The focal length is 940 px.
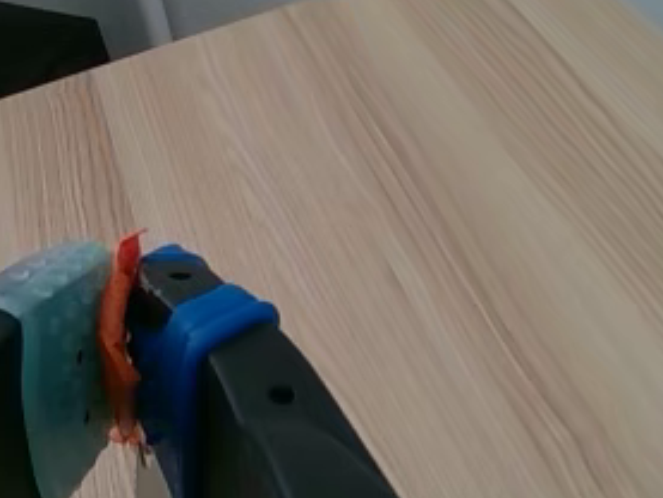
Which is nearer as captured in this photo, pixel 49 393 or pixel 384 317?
pixel 49 393

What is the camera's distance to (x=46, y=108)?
29.26 inches

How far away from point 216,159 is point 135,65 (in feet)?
0.50

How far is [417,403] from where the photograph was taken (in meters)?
0.51

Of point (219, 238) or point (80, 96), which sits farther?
point (80, 96)

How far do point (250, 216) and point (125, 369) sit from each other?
51.0 centimetres

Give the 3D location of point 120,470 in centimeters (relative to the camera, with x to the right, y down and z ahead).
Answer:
(-11.5, 12.1, 50.1)

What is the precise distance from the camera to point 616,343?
52.2 cm

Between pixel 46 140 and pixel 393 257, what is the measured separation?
0.30 metres

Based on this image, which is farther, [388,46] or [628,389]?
[388,46]

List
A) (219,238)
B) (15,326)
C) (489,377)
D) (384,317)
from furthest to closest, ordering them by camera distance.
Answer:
1. (219,238)
2. (384,317)
3. (489,377)
4. (15,326)

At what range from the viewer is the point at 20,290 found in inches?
4.18

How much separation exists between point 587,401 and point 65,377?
0.43 m

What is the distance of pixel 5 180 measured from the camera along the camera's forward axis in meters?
0.69

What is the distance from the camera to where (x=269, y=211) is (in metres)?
0.63

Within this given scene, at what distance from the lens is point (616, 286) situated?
54.9 centimetres

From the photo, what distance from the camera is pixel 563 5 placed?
740mm

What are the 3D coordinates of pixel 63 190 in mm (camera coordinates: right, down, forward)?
(-196, -43, 670)

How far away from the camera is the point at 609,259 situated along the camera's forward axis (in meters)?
0.56

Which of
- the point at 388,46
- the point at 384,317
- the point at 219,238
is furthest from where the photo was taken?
the point at 388,46

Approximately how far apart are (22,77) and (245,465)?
1.28 meters

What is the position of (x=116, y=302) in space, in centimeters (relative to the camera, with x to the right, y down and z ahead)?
(-2.8, 0.7, 11.9)

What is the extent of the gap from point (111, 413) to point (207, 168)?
55.2cm
